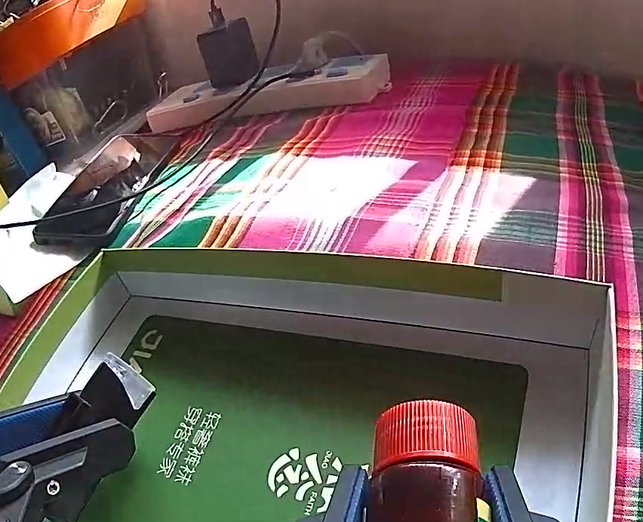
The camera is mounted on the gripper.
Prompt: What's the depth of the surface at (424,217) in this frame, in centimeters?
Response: 24.0 centimeters

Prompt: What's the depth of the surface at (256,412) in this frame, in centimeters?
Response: 17.1 centimeters

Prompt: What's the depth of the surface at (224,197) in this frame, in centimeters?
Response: 31.3 centimeters

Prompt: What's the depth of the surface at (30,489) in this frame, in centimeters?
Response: 10.7 centimeters

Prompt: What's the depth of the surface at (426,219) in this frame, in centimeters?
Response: 23.8 centimeters

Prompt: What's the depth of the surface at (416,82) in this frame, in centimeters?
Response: 40.8 centimeters

